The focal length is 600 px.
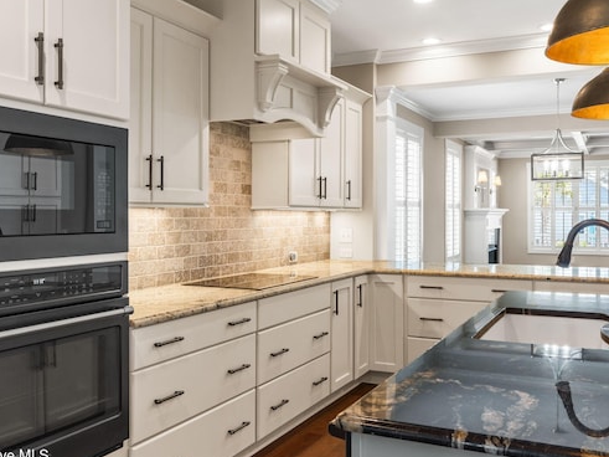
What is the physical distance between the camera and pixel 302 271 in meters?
4.18

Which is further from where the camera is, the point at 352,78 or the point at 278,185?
the point at 352,78

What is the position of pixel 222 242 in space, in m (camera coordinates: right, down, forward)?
(-0.51, 0.09, 3.80)

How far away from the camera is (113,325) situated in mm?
2182

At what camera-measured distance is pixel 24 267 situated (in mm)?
1853

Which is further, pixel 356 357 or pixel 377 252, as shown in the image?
pixel 377 252

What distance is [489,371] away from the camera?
138cm

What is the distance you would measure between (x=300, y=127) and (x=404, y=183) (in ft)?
9.88

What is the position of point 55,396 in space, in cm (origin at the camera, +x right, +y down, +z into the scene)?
(-80, 54, 197)

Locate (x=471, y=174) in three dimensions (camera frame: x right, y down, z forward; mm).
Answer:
(2627, -846, 9228)

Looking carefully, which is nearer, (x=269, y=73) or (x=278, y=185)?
(x=269, y=73)

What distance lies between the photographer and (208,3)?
3390 mm

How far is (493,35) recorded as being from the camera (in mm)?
4550

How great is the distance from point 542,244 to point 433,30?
8740 mm

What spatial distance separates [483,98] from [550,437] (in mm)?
6428

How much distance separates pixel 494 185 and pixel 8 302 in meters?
10.5

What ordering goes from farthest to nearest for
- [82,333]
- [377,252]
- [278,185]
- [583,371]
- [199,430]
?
[377,252] → [278,185] → [199,430] → [82,333] → [583,371]

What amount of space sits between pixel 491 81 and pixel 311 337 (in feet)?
8.70

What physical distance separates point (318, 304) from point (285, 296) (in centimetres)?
44

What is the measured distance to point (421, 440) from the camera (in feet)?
3.42

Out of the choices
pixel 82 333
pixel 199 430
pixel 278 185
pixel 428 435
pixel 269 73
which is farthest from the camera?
pixel 278 185

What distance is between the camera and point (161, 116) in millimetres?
2924

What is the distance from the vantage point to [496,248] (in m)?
11.4
